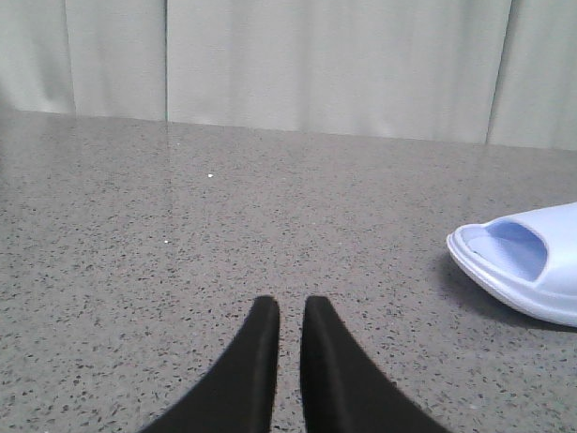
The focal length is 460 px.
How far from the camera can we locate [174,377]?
217 millimetres

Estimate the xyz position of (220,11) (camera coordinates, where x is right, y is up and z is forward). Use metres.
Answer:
(-0.082, 0.250, 0.558)

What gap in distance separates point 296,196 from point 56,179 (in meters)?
0.21

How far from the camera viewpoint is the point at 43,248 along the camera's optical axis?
309mm

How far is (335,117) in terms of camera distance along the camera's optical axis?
2.038 feet

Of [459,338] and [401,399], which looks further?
[459,338]

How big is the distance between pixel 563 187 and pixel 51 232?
19.21 inches

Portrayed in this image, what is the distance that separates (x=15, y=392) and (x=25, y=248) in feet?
0.42

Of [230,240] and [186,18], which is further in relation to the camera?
[186,18]

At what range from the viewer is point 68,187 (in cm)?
40.0

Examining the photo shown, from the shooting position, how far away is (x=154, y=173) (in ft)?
1.45

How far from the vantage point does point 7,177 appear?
0.41 metres

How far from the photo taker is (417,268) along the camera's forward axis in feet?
1.05

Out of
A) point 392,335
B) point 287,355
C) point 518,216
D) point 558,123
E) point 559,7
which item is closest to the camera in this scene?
point 287,355

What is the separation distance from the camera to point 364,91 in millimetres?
606

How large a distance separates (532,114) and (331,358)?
63.6 centimetres

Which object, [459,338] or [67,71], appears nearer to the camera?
[459,338]

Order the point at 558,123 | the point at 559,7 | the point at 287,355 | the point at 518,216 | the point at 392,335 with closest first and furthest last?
the point at 287,355, the point at 392,335, the point at 518,216, the point at 559,7, the point at 558,123

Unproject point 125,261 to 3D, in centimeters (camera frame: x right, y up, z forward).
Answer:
(-10.5, -2.8, 30.2)

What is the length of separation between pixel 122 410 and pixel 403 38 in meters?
0.53

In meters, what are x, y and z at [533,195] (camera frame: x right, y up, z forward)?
(0.246, 0.021, 0.465)

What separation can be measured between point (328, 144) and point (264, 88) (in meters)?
0.12

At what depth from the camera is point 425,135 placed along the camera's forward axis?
62.7 cm
